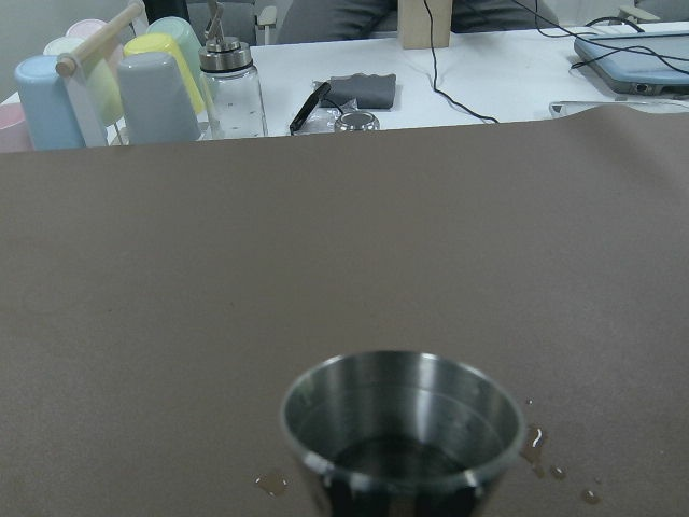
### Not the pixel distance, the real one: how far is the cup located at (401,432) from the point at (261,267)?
~141 mm

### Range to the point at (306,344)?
~267 mm

